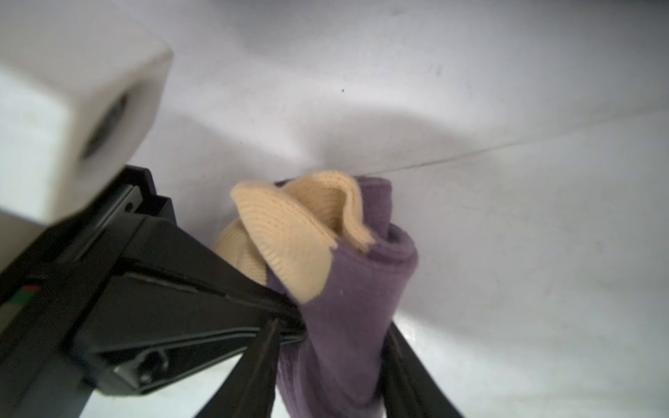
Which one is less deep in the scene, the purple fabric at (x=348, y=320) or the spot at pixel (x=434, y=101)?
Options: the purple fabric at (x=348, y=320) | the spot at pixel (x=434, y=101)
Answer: the purple fabric at (x=348, y=320)
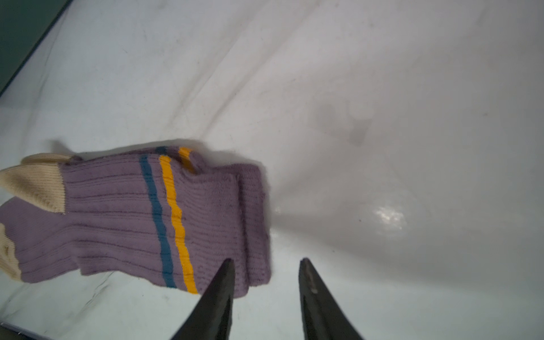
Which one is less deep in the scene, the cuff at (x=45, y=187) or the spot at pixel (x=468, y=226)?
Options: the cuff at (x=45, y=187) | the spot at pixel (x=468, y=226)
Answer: the spot at pixel (x=468, y=226)
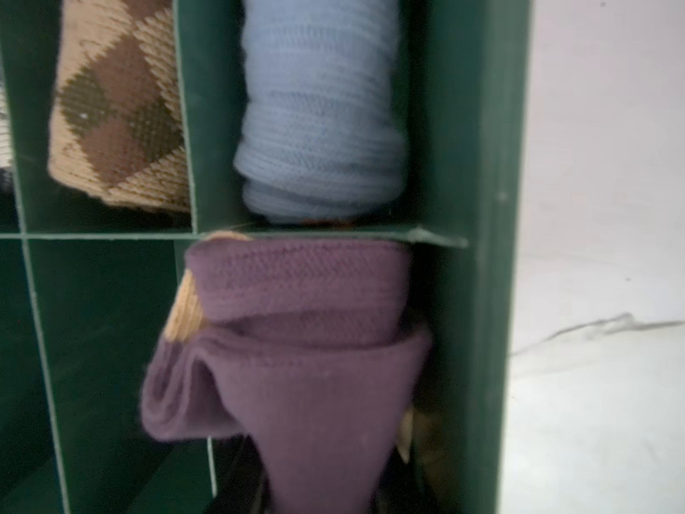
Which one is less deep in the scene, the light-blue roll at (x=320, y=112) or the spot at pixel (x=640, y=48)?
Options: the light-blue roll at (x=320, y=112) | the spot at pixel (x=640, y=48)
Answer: the light-blue roll at (x=320, y=112)
